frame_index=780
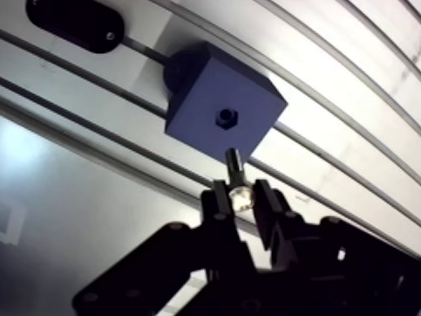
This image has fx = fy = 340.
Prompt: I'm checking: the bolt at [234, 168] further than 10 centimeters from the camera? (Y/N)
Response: Y.

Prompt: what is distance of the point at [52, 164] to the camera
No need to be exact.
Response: 34 centimeters.

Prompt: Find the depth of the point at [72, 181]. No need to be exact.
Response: 36 centimeters.

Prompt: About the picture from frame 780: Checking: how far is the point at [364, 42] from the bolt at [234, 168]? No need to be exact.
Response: 23 centimeters.

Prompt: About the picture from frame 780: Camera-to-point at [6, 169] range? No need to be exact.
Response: 34 centimeters.

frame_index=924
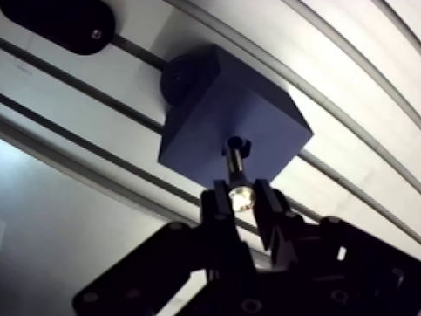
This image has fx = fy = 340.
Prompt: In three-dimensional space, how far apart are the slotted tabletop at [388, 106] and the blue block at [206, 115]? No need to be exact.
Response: 19 centimeters.

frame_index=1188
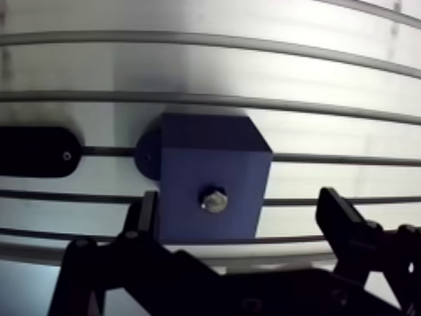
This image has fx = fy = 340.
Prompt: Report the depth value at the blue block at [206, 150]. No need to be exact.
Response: 22 centimeters.

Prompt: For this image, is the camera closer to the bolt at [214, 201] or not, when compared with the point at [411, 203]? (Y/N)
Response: Y.

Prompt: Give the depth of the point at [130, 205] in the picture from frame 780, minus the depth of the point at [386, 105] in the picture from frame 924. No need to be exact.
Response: 10 centimeters.

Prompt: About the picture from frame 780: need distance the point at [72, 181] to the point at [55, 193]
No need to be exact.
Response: 3 centimeters.

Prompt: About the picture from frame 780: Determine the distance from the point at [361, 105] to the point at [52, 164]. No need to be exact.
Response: 35 centimeters.

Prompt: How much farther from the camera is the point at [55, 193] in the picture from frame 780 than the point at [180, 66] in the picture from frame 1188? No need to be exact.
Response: 11 centimeters.

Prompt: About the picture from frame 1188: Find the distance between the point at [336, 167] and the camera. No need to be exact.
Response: 32 centimeters.

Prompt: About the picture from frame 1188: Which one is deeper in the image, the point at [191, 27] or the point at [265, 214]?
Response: The point at [265, 214].

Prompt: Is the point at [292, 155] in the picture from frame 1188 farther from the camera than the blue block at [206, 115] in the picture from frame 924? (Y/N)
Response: Y.

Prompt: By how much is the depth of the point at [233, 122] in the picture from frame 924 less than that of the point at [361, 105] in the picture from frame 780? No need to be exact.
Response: 14 centimeters.

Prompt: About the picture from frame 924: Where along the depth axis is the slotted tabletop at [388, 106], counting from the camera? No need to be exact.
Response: 28 centimeters.

